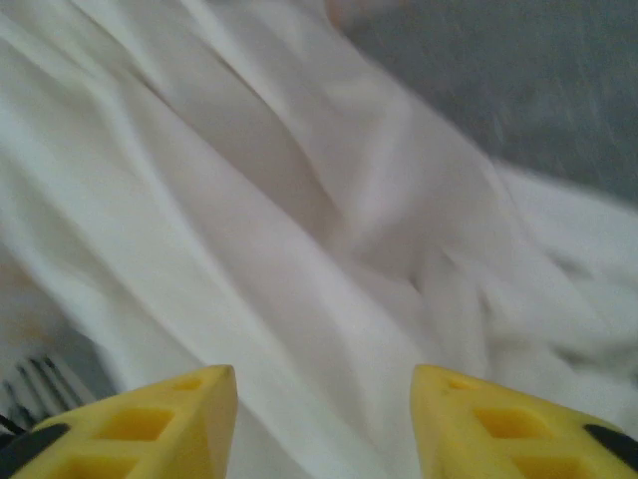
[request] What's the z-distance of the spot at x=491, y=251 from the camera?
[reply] Depth: 24.3 centimetres.
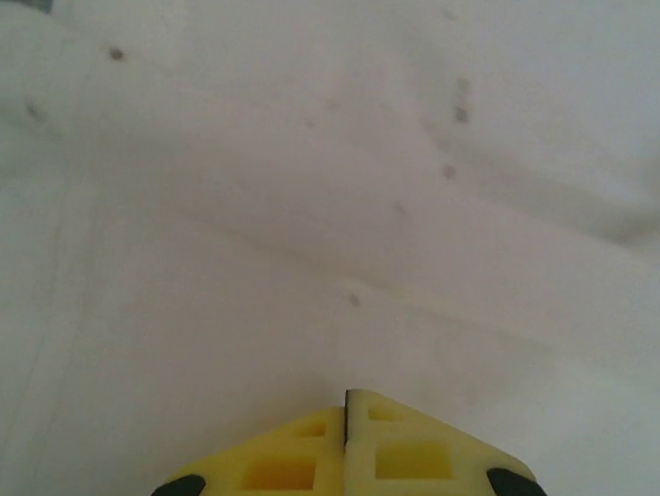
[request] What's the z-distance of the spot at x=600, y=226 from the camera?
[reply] Depth: 11.9 centimetres.
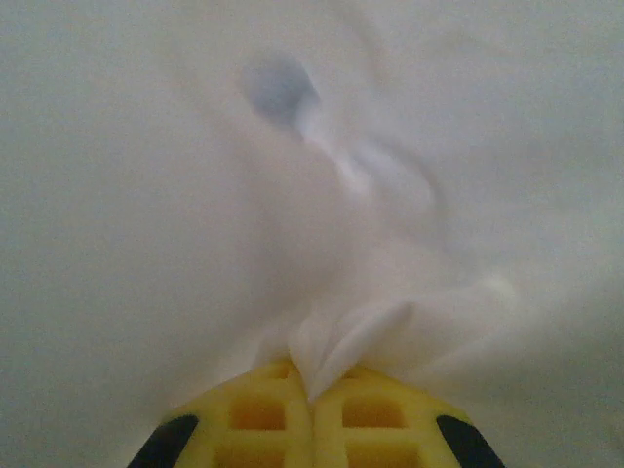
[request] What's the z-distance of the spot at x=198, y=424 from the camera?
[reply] Depth: 6.2 centimetres.
